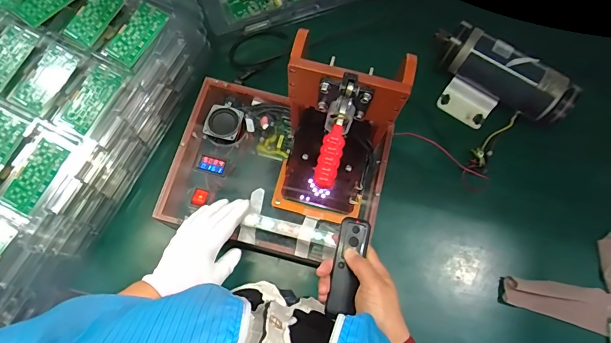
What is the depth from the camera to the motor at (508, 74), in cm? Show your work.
Opposite edges: (435, 34), (573, 107)
Physical size parallel to the image plane ≈ 26.3 cm
Size in the image = √((573 − 435)² + (107 − 34)²) = 156 px
Focal length ≈ 390 px
Depth = focal length × physical size ÷ size in the image = 390 × 26.3 ÷ 156 = 65.8 cm
